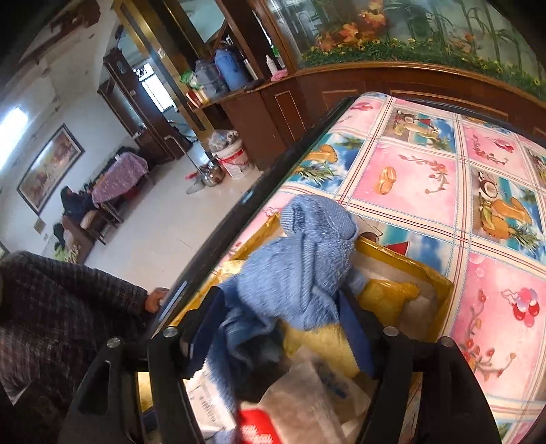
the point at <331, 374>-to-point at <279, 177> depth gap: 0.7ft
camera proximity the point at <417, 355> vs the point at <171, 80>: the point at <417, 355>
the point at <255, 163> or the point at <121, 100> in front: the point at <255, 163>
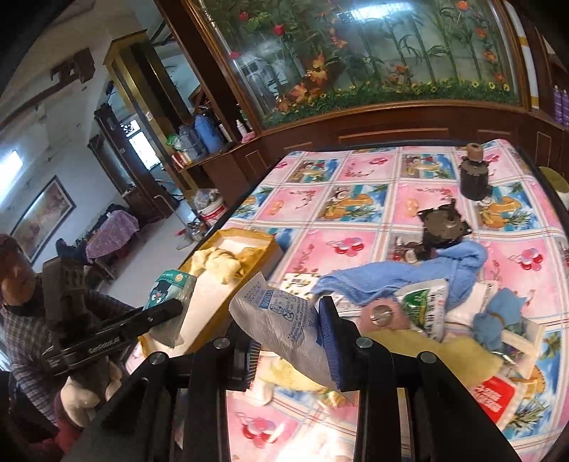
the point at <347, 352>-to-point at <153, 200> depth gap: 10.4ft
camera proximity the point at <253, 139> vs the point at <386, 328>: the point at <386, 328>
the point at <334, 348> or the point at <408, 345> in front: the point at <334, 348>
